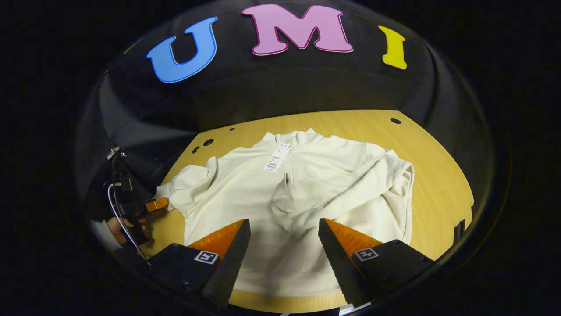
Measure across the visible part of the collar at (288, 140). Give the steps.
Actual span ~ 21.6 cm
Edges: (257, 143), (323, 137)
Apparent span = sqrt((323 - 257)**2 + (143 - 137)**2) = 66 px
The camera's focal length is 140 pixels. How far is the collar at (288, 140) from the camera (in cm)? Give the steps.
Distance from the camera = focal length * actual span / apparent span = 140 * 21.6 / 66 = 45.8 cm
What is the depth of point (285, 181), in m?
0.271
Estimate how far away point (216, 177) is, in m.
0.376
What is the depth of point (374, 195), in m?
0.217
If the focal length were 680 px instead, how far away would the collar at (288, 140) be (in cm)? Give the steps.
Distance from the camera = focal length * actual span / apparent span = 680 * 21.6 / 66 = 222.5 cm
